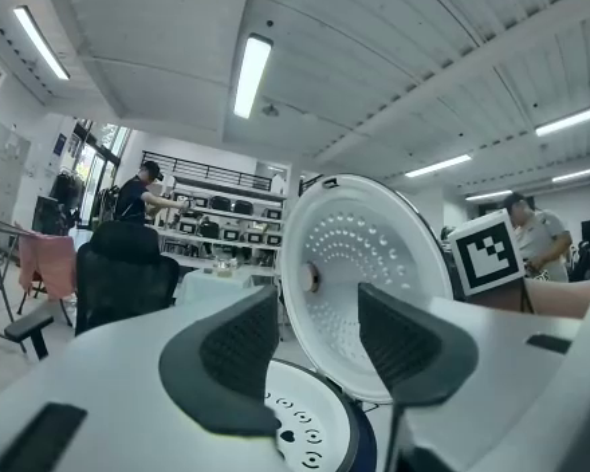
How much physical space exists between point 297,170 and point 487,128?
320.9cm

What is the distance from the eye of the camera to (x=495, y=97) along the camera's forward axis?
1.22 metres

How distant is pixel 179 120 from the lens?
2696mm

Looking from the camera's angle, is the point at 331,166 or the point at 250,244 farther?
the point at 331,166

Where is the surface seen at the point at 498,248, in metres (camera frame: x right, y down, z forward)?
(0.179, 0.022, 0.133)

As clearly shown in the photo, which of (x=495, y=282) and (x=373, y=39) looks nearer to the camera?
(x=495, y=282)

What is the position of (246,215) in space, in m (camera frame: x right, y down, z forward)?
(-0.727, -0.294, 2.985)

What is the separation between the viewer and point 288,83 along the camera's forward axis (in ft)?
5.99

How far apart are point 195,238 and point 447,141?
4.00 m

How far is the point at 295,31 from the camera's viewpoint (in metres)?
1.15

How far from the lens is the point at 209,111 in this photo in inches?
96.06

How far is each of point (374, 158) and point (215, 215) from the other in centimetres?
290.6

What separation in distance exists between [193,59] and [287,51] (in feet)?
3.29

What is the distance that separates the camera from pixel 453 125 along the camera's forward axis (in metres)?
1.92

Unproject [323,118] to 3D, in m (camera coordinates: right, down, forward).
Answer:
(0.372, -1.596, 2.429)

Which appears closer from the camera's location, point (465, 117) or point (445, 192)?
point (465, 117)

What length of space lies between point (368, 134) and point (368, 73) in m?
1.02

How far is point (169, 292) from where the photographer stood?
91.2 centimetres

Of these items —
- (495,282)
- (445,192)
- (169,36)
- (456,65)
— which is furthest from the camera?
(445,192)

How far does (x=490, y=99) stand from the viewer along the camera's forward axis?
1290mm

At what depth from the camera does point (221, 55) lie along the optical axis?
143.3 centimetres

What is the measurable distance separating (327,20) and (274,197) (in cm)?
259.4

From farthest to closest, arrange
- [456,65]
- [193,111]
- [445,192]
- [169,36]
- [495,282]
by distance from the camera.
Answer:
1. [445,192]
2. [193,111]
3. [169,36]
4. [456,65]
5. [495,282]
